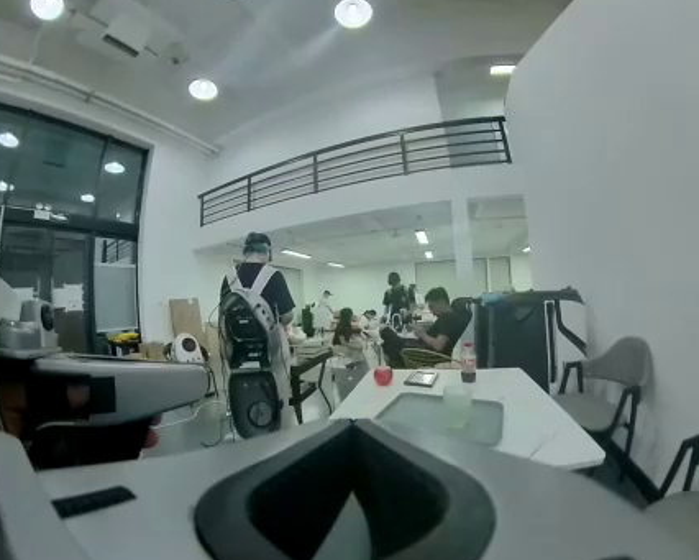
Question: Estimate the distance between the camera and the tray near (414, 416). Reply in plain English.
Answer: Maybe 2.0 feet.

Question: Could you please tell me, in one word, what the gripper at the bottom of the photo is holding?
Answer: Nothing

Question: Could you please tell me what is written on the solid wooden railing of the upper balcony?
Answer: The balcony railing isn't solid wood; it is a dark railing made of open horizontal bars.

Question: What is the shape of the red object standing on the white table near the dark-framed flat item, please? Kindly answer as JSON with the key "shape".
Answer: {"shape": "round"}

Question: How far off is the cup near (456, 406) from whoever took this picture? Reply in plain English.
Answer: Looks like 1.9 feet.

